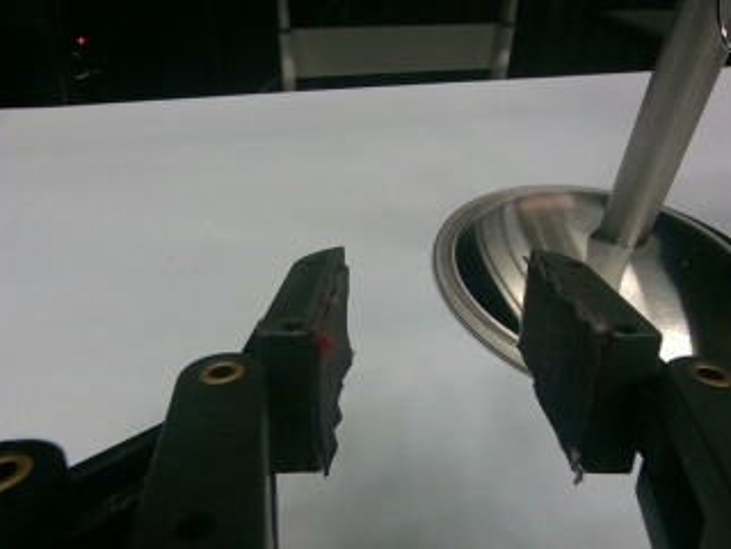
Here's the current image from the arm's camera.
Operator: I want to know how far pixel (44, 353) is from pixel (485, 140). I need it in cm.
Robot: 26
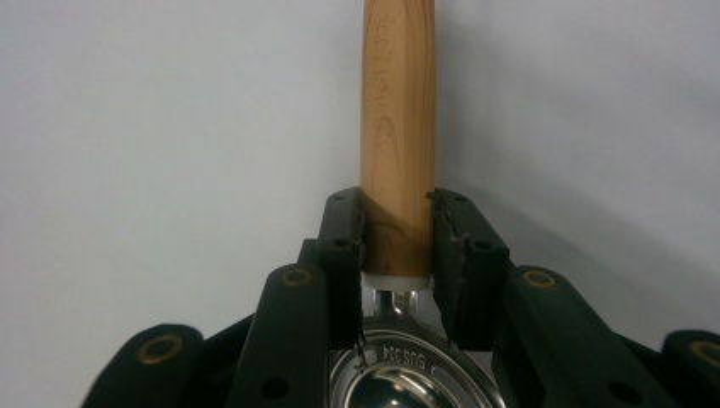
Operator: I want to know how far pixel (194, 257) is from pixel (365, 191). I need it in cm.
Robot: 9
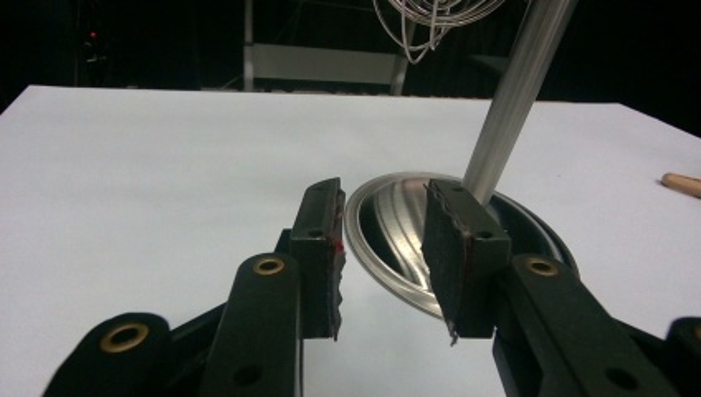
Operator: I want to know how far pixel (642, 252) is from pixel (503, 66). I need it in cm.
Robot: 158
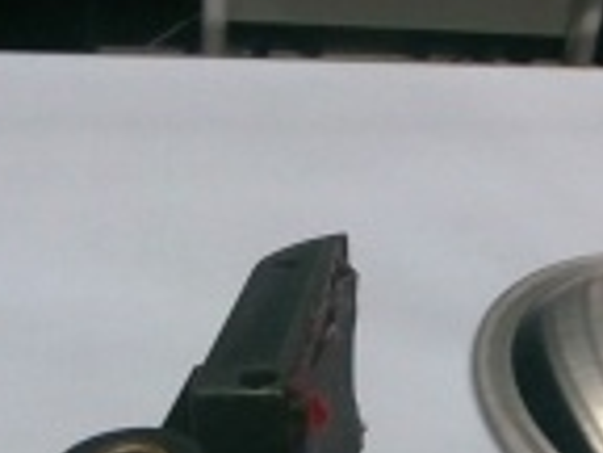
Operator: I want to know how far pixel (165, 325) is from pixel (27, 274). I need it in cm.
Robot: 4
